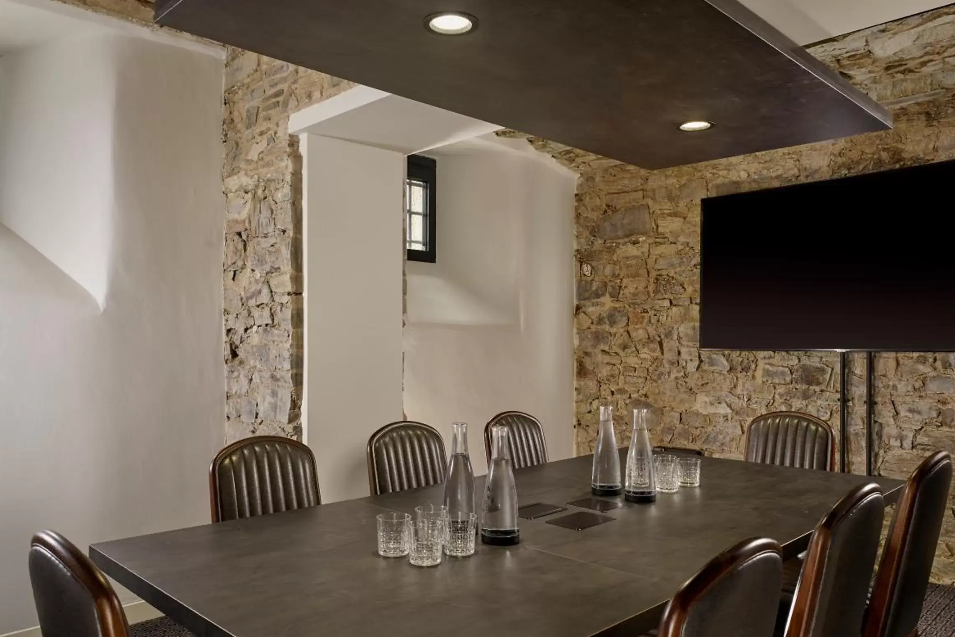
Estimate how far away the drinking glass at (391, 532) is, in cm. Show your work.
Edge pixels: (393, 511), (393, 558)
Real size ≈ 10.5 cm
Apparent size = 558 - 511 = 47 px
Focal length ≈ 760 px
Depth = focal length * real size / apparent size = 760 * 10.5 / 47 = 169.8 cm
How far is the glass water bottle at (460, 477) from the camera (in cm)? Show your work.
Edge pixels: (455, 422), (460, 513)
Real size ≈ 22.1 cm
Apparent size = sqrt((460 - 455)^2 + (513 - 422)^2) = 91 px
Depth = focal length * real size / apparent size = 760 * 22.1 / 91 = 184.6 cm
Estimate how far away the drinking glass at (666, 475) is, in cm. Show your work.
Edge pixels: (666, 453), (669, 492)
Real size ≈ 12.5 cm
Apparent size = sqrt((669 - 666)^2 + (492 - 453)^2) = 39 px
Depth = focal length * real size / apparent size = 760 * 12.5 / 39 = 243.6 cm
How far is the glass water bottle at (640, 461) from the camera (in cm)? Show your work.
Edge pixels: (640, 407), (639, 502)
Real size ≈ 28.5 cm
Apparent size = sqrt((640 - 639)^2 + (502 - 407)^2) = 95 px
Depth = focal length * real size / apparent size = 760 * 28.5 / 95 = 228.0 cm
